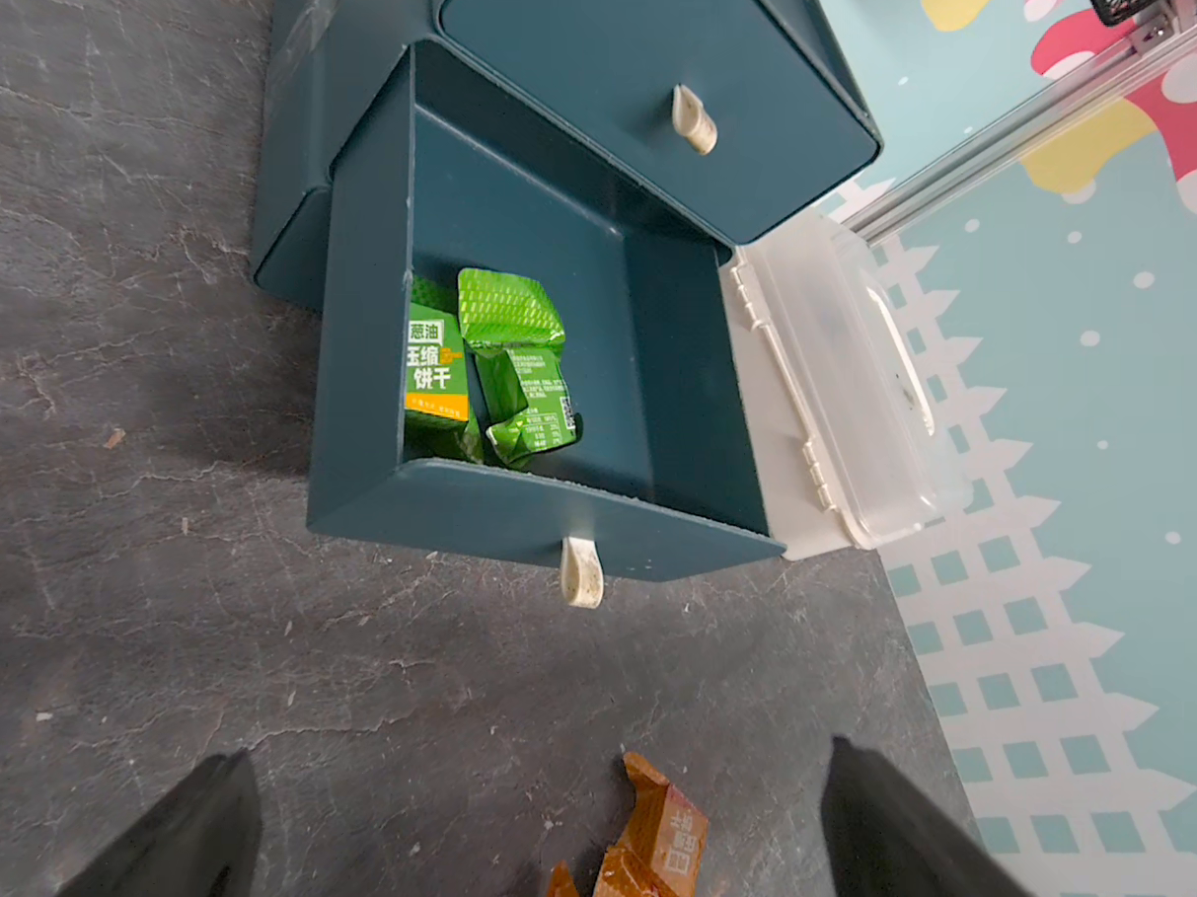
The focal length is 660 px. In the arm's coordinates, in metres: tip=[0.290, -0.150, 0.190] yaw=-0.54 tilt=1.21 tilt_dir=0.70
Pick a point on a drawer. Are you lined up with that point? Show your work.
Drawer: pixel (603, 7)
Where the gripper would land, going straight down: (158, 871)
Offset right in the image ≈ 0.013 m
Offset up in the image ≈ 0.210 m
Image right, in the arm's axes = (cos(yaw), sin(yaw)) = (cos(-0.54), sin(-0.54)) = (0.858, -0.514)
Image up, in the arm's axes = (-sin(yaw), cos(yaw)) = (0.514, 0.858)
Move = offset right · image right + offset up · image up = 0.013 · (0.858, -0.514) + 0.210 · (0.514, 0.858) = (0.119, 0.173) m
Target = tip + move = (0.290, -0.150) + (0.119, 0.173) = (0.409, 0.023) m
Distance to move = √(0.119² + 0.173²) = 0.210 m
Lined up (within 0.02 m)? 0.210 ≥ 0.02, so no
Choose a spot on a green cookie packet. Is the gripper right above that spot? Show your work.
Green cookie packet: pixel (511, 324)
Where the gripper would land, going straight down: (158, 871)
Offset right in the image ≈ 0.056 m
Offset up in the image ≈ 0.177 m
Image right, in the arm's axes = (cos(yaw), sin(yaw)) = (cos(-0.54), sin(-0.54)) = (0.858, -0.514)
Image up, in the arm's axes = (-sin(yaw), cos(yaw)) = (0.514, 0.858)
Move = offset right · image right + offset up · image up = 0.056 · (0.858, -0.514) + 0.177 · (0.514, 0.858) = (0.139, 0.123) m
Target = tip + move = (0.290, -0.150) + (0.139, 0.123) = (0.429, -0.027) m
Distance to move = √(0.139² + 0.123²) = 0.186 m
Lined up (within 0.02 m)? 0.186 ≥ 0.02, so no
